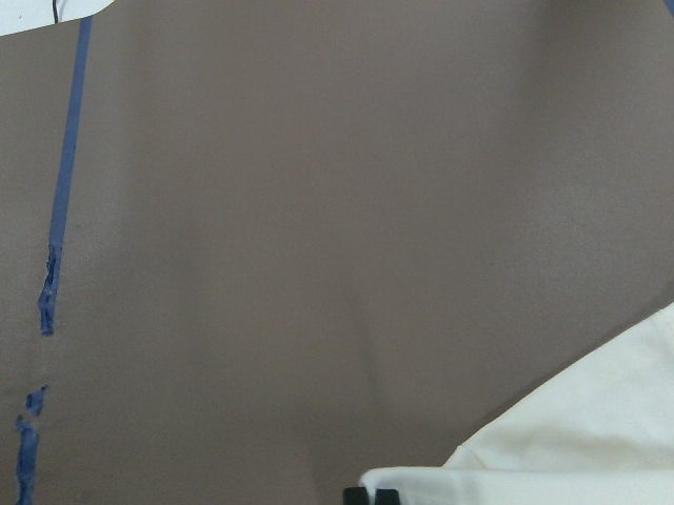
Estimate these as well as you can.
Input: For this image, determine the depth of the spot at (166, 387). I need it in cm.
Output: From where the picture was taken, the spot at (166, 387) is about 24.8 centimeters away.
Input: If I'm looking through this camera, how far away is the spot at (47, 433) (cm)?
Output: The estimated depth of the spot at (47, 433) from the camera is 24.6 centimeters.
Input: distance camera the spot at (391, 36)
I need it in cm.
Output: The spot at (391, 36) lies at roughly 32.7 centimeters from the camera.
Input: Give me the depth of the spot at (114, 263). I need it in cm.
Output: The z-distance from the camera to the spot at (114, 263) is 28.3 centimeters.
